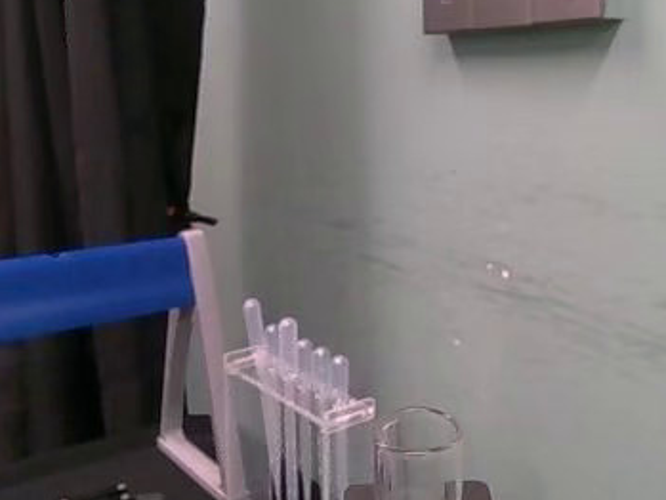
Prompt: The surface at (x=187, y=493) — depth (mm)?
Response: Somewhere near 809 millimeters.

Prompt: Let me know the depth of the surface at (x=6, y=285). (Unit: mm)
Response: 670 millimeters, roughly.

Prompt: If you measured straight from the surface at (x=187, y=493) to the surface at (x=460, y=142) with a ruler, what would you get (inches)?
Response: Estimated: 20.9 inches.

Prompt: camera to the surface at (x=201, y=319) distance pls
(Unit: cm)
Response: Depth: 77.4 centimeters.

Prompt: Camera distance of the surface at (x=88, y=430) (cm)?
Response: Looks like 122.0 centimeters.

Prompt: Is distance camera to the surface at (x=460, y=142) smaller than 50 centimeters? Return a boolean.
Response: False

